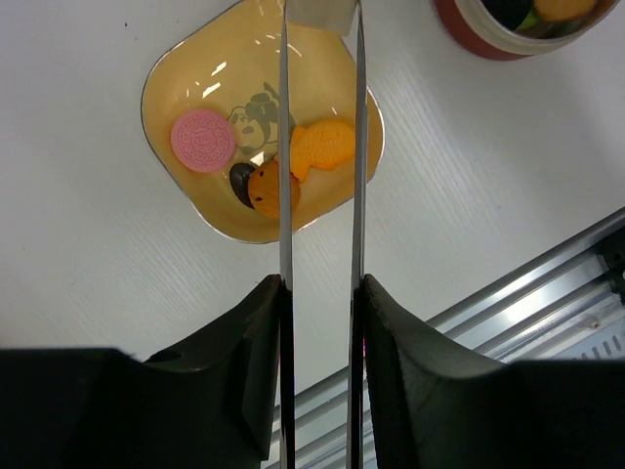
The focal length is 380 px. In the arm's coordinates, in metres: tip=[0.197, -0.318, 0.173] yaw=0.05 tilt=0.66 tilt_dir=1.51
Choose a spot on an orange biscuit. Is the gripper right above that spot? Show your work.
Orange biscuit: pixel (326, 144)
Where the gripper would land: (306, 223)
Offset right in the picture ~ 0.015 m
Offset up in the picture ~ 0.056 m
Picture right, in the arm's axes = (cos(yaw), sin(yaw)) = (cos(0.05), sin(0.05)) = (0.999, 0.050)
Picture up, in the arm's axes = (-sin(yaw), cos(yaw)) = (-0.050, 0.999)
Move = offset right * picture right + offset up * picture up = 0.015 * (0.999, 0.050) + 0.056 * (-0.050, 0.999) = (0.012, 0.057) m
New position = tip + move = (0.197, -0.318) + (0.012, 0.057) = (0.209, -0.261) m
Length of the move = sqrt(0.012**2 + 0.057**2) = 0.058 m
Lined up (within 0.02 m)? 0.058 >= 0.02, so no
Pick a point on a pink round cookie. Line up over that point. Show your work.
Pink round cookie: pixel (202, 136)
Where the gripper would land: (306, 223)
Offset right in the picture ~ -0.073 m
Offset up in the picture ~ 0.063 m
Picture right, in the arm's axes = (cos(yaw), sin(yaw)) = (cos(0.05), sin(0.05)) = (0.999, 0.050)
Picture up, in the arm's axes = (-sin(yaw), cos(yaw)) = (-0.050, 0.999)
Move = offset right * picture right + offset up * picture up = -0.073 * (0.999, 0.050) + 0.063 * (-0.050, 0.999) = (-0.076, 0.059) m
New position = tip + move = (0.197, -0.318) + (-0.076, 0.059) = (0.121, -0.259) m
Length of the move = sqrt((-0.076)**2 + 0.059**2) = 0.096 m
Lined up before moving (within 0.02 m)? 0.096 >= 0.02, so no
